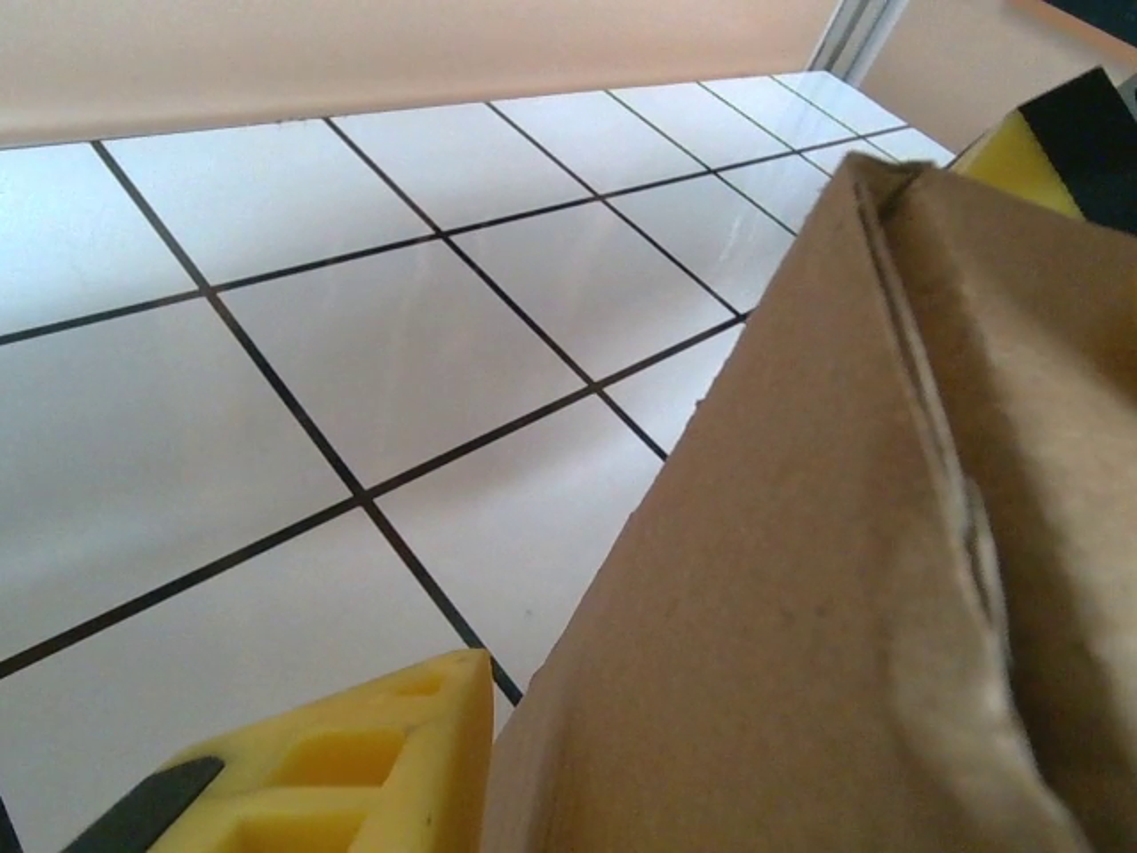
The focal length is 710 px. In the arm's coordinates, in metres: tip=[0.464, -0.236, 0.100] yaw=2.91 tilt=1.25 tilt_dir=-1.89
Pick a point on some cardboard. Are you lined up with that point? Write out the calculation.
Cardboard: pixel (800, 612)
Where the gripper would land, going straight down: (575, 686)
Error right in the image ~ 0.004 m
Error up in the image ~ -0.013 m (as if seen from straight overhead; perspective puts the point's pixel above the landing spot)
Image right, in the arm's axes = (cos(yaw), sin(yaw)) = (cos(2.91), sin(2.91)) = (-0.973, 0.230)
Image up, in the arm's axes = (-sin(yaw), cos(yaw)) = (-0.230, -0.973)
Move = error right * image right + error up * image up = 0.004 * (-0.973, 0.230) + (-0.013) * (-0.230, -0.973) = (-0.001, 0.014) m
New position = tip + move = (0.464, -0.236) + (-0.001, 0.014) = (0.463, -0.222) m
Distance to move = sqrt((-0.001)**2 + 0.014**2) = 0.014 m
Lined up (within 0.02 m)? 0.014 < 0.02, so yes
